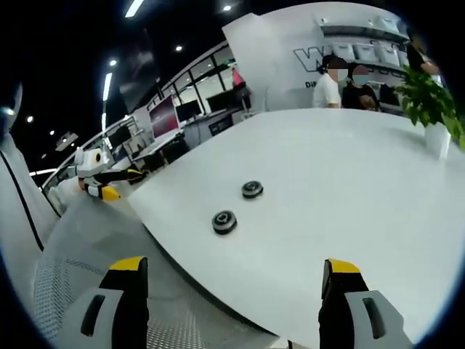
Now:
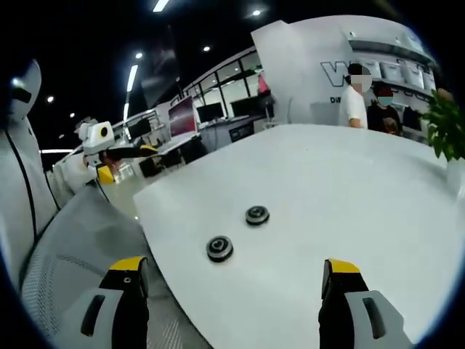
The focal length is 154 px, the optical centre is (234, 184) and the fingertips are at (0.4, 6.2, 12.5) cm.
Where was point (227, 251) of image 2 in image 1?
[231, 222]
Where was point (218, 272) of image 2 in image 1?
[225, 243]
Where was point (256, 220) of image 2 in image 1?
[252, 193]
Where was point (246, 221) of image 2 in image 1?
[243, 195]
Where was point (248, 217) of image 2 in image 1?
[244, 191]
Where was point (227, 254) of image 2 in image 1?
[232, 225]
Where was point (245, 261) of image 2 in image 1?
[248, 232]
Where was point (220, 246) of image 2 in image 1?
[224, 218]
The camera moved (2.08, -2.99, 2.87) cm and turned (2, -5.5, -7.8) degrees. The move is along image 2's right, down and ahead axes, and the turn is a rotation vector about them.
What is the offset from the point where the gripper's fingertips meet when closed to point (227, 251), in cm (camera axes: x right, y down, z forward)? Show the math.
In image 1: (231, 222)
Lens distortion: too large to triangulate
Depth ~ 21.2 cm
Right of the camera ~ -1.0 cm
Down from the camera ~ 9.8 cm
From the fingertips = (right, down, depth) - fingertips = (-1.0, 9.8, 21.2) - (0.4, 6.2, 12.5) = (-1.4, 3.6, 8.7) cm
Would closing now pinch that exact spot? no
